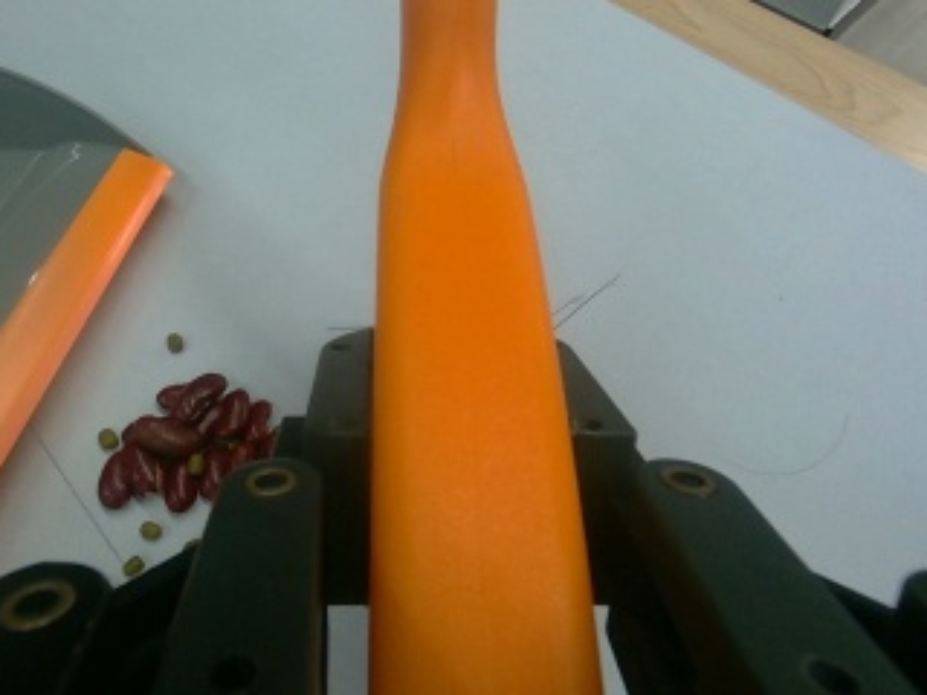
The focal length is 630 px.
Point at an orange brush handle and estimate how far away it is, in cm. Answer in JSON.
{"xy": [482, 569], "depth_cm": 6.6}
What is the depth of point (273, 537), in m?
0.063
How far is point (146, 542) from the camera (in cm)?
15.5
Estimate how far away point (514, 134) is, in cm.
23.9
